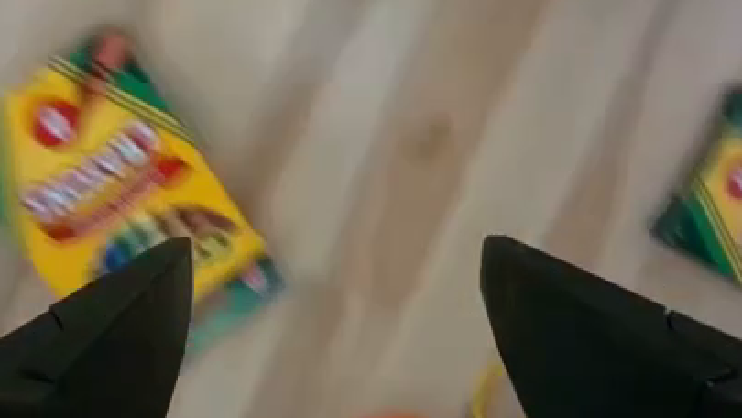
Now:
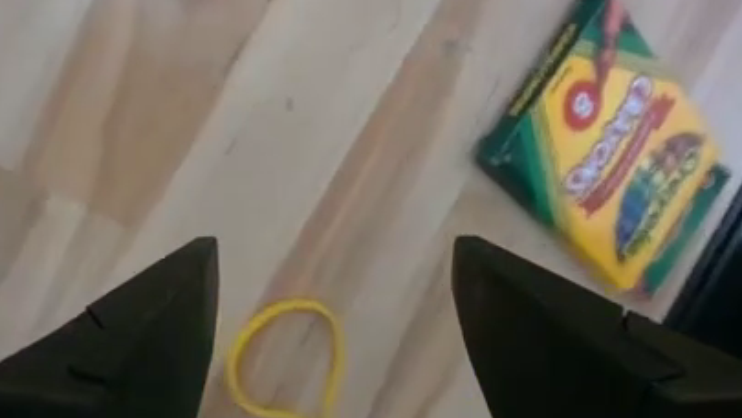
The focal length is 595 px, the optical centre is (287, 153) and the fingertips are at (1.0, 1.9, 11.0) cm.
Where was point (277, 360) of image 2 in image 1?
[507, 401]
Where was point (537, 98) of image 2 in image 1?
[696, 177]
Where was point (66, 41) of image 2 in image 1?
[348, 198]
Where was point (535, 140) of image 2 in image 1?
[703, 211]
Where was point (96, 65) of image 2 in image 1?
[366, 209]
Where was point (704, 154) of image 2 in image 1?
out of view
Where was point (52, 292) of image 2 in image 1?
[352, 358]
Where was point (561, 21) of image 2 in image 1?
[710, 115]
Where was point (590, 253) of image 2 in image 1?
out of view
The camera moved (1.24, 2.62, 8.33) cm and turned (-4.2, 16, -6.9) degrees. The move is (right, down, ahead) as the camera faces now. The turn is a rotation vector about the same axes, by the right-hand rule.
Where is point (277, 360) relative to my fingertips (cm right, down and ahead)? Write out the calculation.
Match in image 1: (507, 401)
Lens distortion: small, but the point shifts too little to triangulate reliably
Depth ~ 19.0 cm
Right of the camera = (x - centre x) * depth / focal length = (277 - 287) * 19.0 / 595 = -0.3 cm
Down from the camera = (y - centre y) * depth / focal length = (360 - 153) * 19.0 / 595 = 6.6 cm
Offset = (right, down, depth) - fingertips = (-0.3, 6.6, 19.0) - (1.0, 1.9, 11.0) = (-1.3, 4.7, 8.0) cm
Between the fingers? no
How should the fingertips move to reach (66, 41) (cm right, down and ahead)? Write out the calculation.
Match in image 1: (348, 198)
Lens distortion: small
With the camera's turn undone = (348, 198) rotated by (4.2, -16, 6.9) degrees = (178, 151)
Shift in x = 178 - 66 = 112 px
Pixels from centre = 178 - 287 = -109 px
Depth = (focal length * move right - pixels from centre * move ahead) / shift = (595 * 1.24 - (-109) * 8.33) / 112 = (737.8 - (-907.97)) / 112 = 1645.77 / 112 = 14.7 cm
Right of the camera = (x - centre x) * depth / focal length = (66 - 287) * 14.7 / 595 = -5.5 cm
Down from the camera = (y - centre y) * depth / focal length = (41 - 153) * 14.7 / 595 = -2.8 cm
Offset = (right, down, depth) - fingertips = (-5.5, -2.8, 14.7) - (1.0, 1.9, 11.0) = (-6.5, -4.7, 3.7) cm
Between the fingers? no
